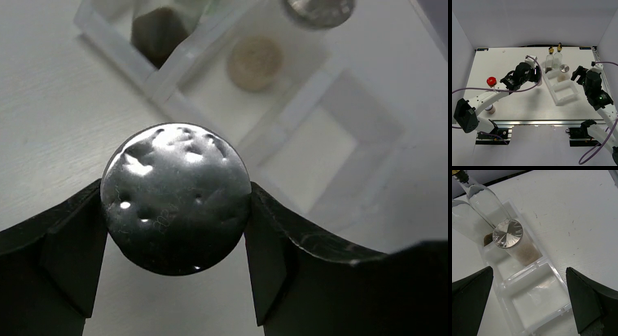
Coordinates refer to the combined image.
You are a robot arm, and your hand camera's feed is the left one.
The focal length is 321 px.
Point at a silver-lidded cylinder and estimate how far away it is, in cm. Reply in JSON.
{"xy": [176, 197], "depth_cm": 12.1}
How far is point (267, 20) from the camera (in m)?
0.387
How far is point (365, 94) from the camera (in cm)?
36.6
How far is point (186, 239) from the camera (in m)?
0.120
